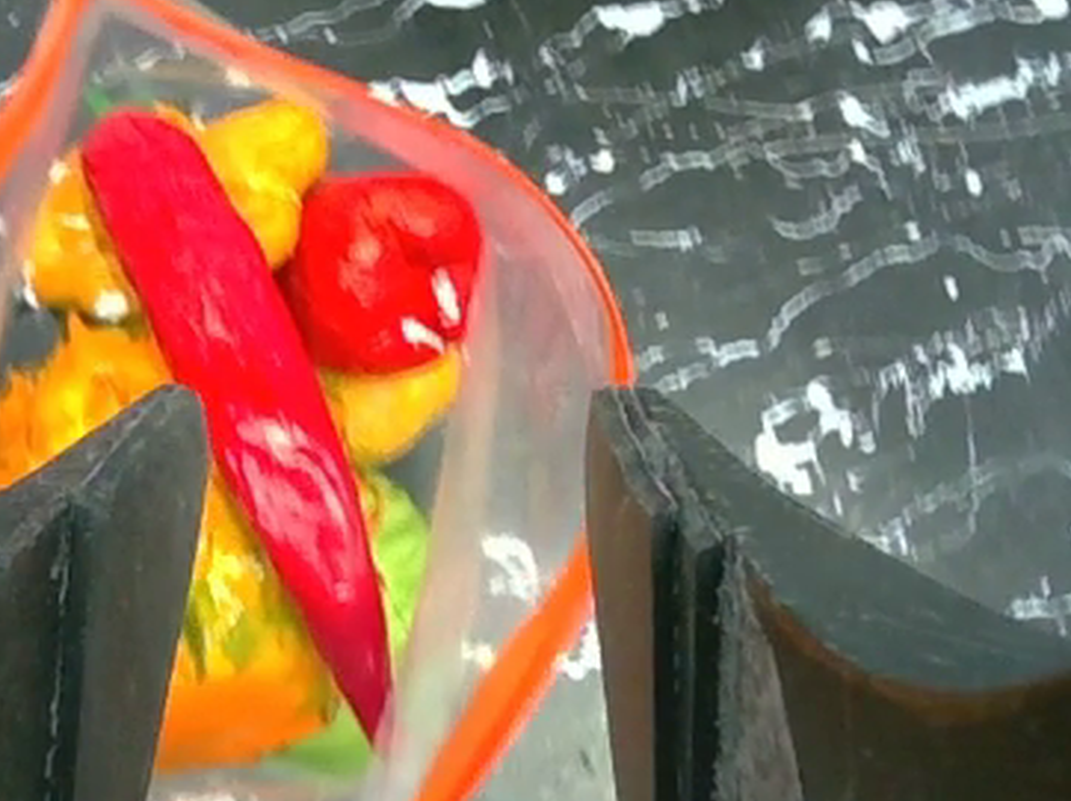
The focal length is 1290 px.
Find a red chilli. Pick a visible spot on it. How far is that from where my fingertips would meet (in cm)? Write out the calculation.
Where the fingertips would meet: pixel (391, 409), depth ≈ 14.9 cm
Red chilli: pixel (226, 341), depth ≈ 27.7 cm
Ahead = object depth - fingertip depth = 27.7 - 14.9 = 12.8 cm
Right of the fingertips ≈ -4.3 cm
Down from the fingertips ≈ 0.0 cm
Distance = √(ahead² + right² + down²) = √(12.8² + (-4.3)² + 0.0²) = 13.5 cm
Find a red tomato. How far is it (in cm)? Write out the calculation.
Pixel: (386, 264)
Opposite edges: (384, 172), (384, 373)
Span in pixels = 373 - 172 = 201 px
Physical span ≈ 5.4 cm
Distance = focal length × physical span / span in pixels = 1290 × 5.4 / 201 = 34.7 cm
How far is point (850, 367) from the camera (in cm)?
49.4
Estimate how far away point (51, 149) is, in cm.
22.5
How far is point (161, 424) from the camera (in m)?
0.134
